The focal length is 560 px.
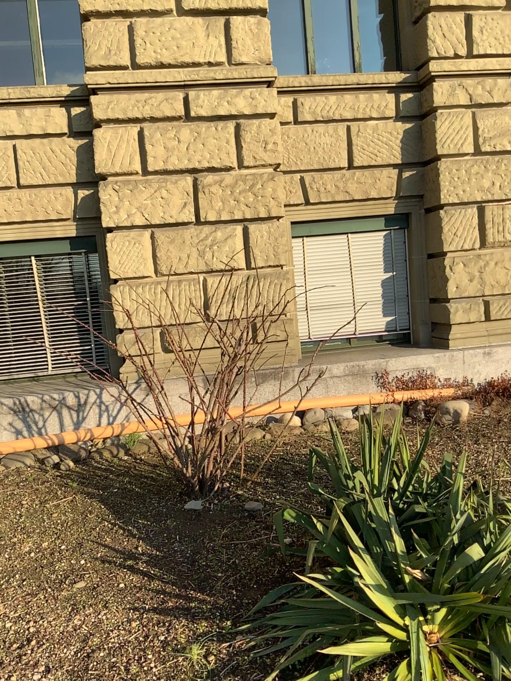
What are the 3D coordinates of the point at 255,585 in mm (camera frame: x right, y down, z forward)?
(6, 1209, 2705)

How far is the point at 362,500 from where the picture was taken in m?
2.41

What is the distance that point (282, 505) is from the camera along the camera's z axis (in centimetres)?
352

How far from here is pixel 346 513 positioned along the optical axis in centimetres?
250

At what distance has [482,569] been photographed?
1898 millimetres

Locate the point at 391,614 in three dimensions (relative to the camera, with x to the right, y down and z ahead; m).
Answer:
(0.49, 1.02, 2.04)

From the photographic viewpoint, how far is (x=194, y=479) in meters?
3.89

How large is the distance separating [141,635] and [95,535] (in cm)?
107

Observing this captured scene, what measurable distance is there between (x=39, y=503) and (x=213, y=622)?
1990mm

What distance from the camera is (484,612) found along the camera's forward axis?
6.11ft

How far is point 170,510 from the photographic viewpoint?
142 inches

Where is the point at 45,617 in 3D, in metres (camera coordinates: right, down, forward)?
(-0.94, 1.28, 2.55)

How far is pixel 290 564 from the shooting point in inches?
112

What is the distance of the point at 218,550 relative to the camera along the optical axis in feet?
9.98
